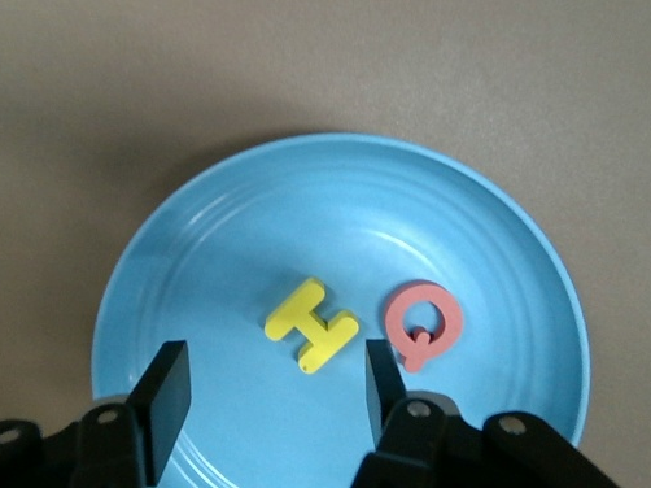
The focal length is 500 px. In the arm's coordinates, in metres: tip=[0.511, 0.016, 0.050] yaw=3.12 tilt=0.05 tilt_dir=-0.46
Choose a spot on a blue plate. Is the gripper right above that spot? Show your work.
Blue plate: at (368, 214)
Going straight down, the gripper lands at: (287, 312)
Offset right in the image ≈ 0.034 m
Offset up in the image ≈ 0.040 m
Image right, in the arm's axes = (cos(yaw), sin(yaw)) = (cos(3.12), sin(3.12)) = (-1.000, 0.022)
Image up, in the arm's axes = (-sin(yaw), cos(yaw)) = (-0.022, -1.000)
Move = offset right · image right + offset up · image up = 0.034 · (-1.000, 0.022) + 0.040 · (-0.022, -1.000) = (-0.035, -0.039) m
New position = tip + move = (0.511, 0.016) + (-0.035, -0.039) = (0.476, -0.023) m
Length of the move = √((-0.035)² + (-0.039)²) = 0.052 m
Lined up (within 0.02 m)? 0.052 ≥ 0.02, so no
